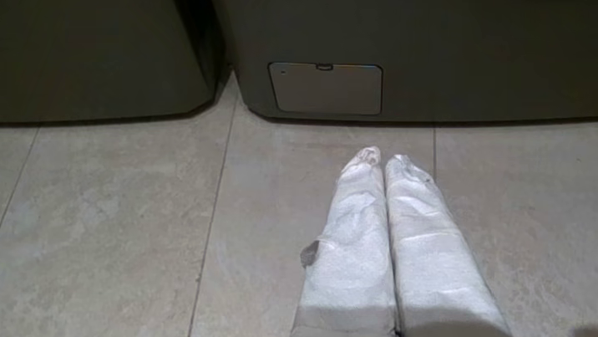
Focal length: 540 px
Question: Compute the depth of the spot at pixel column 273, row 145 in camera coordinates.
Answer: roughly 0.876 m

Question: Camera-to-spot at pixel column 585, row 319 range?
Answer: roughly 0.673 m

Question: distance camera the spot at pixel column 220, row 217
Answer: roughly 0.815 m

Question: Need depth of the spot at pixel column 275, row 302 from the camera.
Answer: roughly 0.734 m

Question: What's the depth to the spot at pixel column 362, row 79?
Answer: roughly 0.772 m

Question: Please determine how far apart the spot at pixel column 305, row 175 and the spot at pixel column 121, row 159 are.
Answer: roughly 0.299 m

Question: Report the depth value at the spot at pixel column 121, row 159.
Answer: roughly 0.890 m

